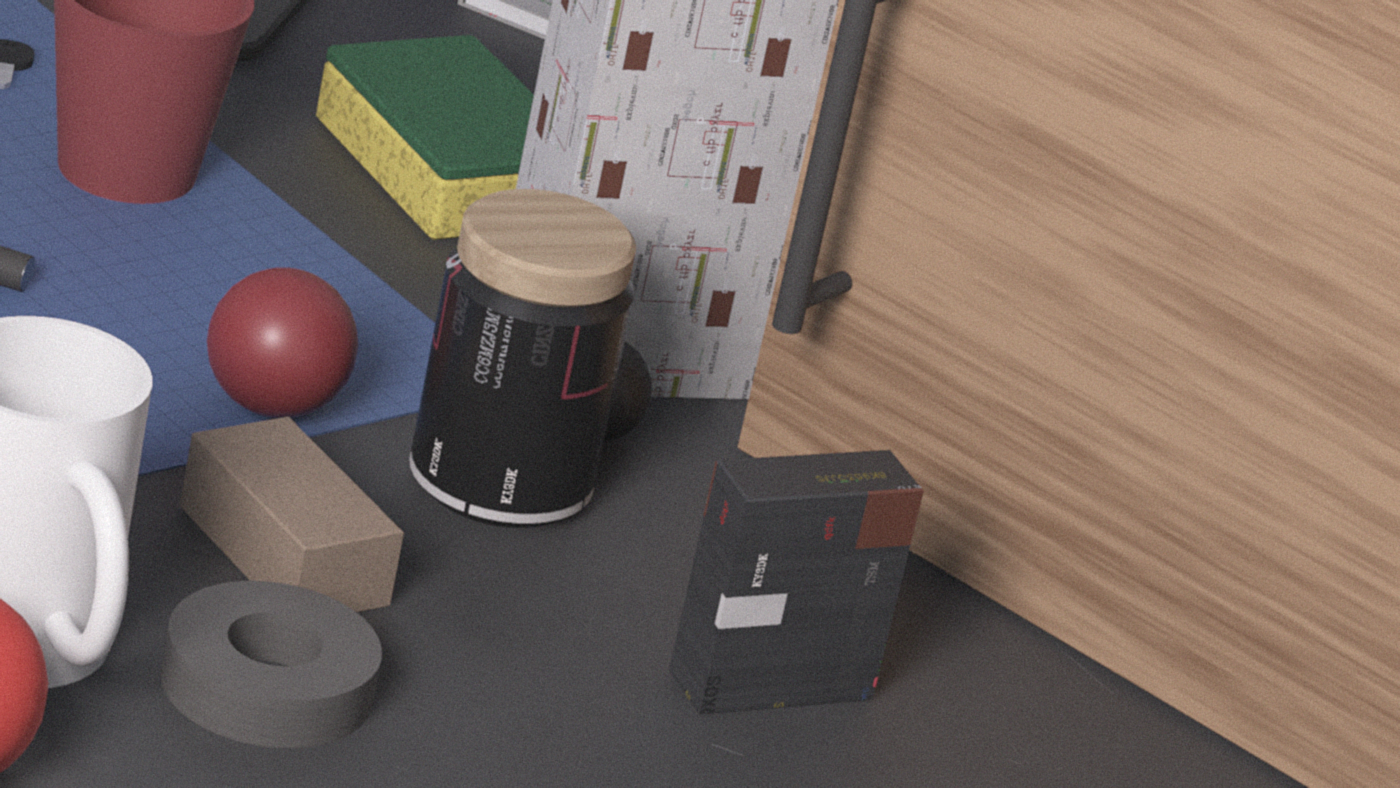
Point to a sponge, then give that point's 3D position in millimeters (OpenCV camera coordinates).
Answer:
(428, 122), at (-107, -107, 1972)

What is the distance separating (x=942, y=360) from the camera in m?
1.78

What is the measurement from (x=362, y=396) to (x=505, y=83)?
0.727ft

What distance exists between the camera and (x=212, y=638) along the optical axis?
164.6cm

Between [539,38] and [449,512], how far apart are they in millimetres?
405

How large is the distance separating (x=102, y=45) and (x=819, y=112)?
11.48 inches

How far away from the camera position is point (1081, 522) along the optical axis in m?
1.76

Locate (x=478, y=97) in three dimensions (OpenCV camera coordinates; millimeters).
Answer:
(-89, -119, 2000)

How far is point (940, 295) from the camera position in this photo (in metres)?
1.77

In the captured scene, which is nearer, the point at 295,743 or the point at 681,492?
the point at 295,743

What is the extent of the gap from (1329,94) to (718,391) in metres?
0.33

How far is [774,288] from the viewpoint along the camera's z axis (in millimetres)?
1823

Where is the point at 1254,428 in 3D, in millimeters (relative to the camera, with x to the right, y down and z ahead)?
(189, 12, 1700)

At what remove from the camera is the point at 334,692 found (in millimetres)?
1632

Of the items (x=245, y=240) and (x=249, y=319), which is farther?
(x=245, y=240)

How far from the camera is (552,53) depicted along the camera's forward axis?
72.87 inches

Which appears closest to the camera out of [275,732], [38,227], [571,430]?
[275,732]

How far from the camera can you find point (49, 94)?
2.00 meters

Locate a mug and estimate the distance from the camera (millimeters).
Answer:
(68,483), 1596 millimeters
